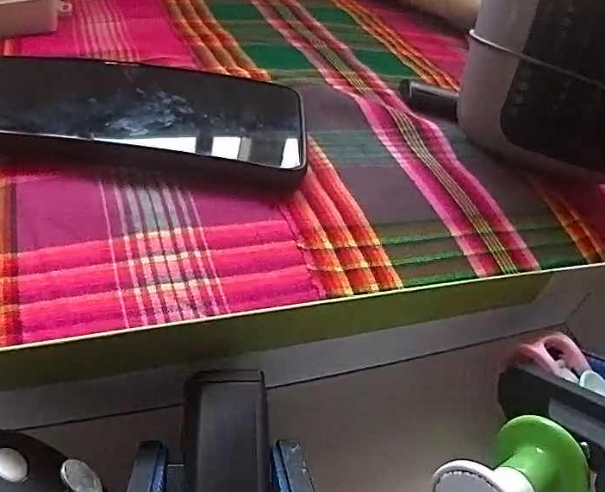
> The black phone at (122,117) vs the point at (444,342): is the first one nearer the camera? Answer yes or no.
no
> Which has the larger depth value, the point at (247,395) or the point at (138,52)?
the point at (138,52)
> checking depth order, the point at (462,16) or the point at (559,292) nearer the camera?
the point at (559,292)
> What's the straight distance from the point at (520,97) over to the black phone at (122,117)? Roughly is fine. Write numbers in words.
one hundred eighty-three millimetres
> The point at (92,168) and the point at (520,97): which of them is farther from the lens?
the point at (520,97)
